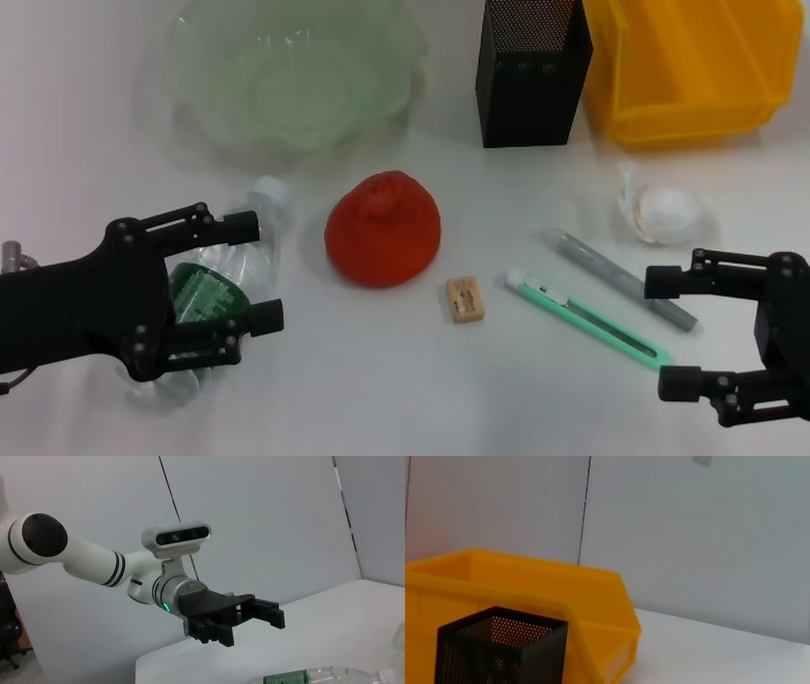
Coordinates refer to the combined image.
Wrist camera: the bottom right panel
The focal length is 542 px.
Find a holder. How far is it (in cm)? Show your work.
Pixel: (500, 664)
Endpoints: (435, 662), (562, 672)
Size in the image = √((562 - 435)² + (672 - 662)²) = 127 px
True size ≈ 9.8 cm
Depth = focal length × true size / size in the image = 542 × 9.8 / 127 = 41.8 cm
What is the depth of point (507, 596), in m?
0.486
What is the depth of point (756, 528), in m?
0.869
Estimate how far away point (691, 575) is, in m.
0.901
